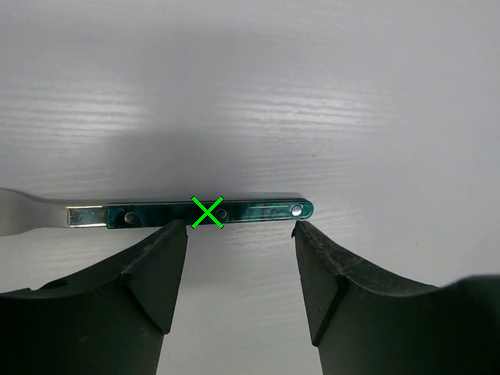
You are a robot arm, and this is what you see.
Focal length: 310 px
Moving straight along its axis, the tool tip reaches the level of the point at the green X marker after 1.5 centimetres.
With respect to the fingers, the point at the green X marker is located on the left.
